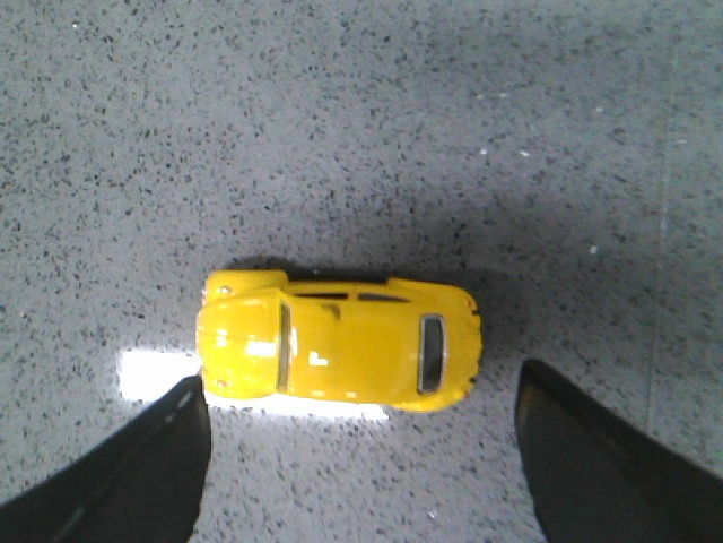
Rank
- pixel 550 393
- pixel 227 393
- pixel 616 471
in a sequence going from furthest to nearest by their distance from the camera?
pixel 227 393
pixel 550 393
pixel 616 471

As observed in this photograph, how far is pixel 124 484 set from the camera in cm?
7.6

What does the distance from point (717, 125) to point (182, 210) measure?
21.0 cm

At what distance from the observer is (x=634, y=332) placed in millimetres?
215

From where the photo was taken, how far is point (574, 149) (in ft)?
0.710

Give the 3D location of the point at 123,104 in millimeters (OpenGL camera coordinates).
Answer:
(-94, 62, -225)

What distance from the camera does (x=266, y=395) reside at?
0.198 m

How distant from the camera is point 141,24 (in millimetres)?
224

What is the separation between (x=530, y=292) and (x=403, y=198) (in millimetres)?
62

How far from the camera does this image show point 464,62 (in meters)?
0.218

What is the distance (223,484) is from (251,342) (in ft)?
0.231

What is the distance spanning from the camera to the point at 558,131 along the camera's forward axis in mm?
217

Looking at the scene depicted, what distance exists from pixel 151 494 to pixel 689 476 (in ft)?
0.247

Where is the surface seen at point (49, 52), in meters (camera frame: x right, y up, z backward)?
(-0.124, 0.083, -0.226)

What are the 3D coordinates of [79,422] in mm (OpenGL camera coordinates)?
(-112, -66, -226)

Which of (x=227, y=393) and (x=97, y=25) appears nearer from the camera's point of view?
(x=227, y=393)

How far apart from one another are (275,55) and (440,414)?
0.156 metres

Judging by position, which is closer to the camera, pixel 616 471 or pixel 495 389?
pixel 616 471

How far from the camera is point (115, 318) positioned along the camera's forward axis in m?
0.225

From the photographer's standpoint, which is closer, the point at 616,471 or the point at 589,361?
the point at 616,471

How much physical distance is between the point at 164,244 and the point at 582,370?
17.2 centimetres

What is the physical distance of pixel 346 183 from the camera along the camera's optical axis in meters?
0.221

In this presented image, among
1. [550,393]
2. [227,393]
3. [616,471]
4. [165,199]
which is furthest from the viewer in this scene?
[165,199]
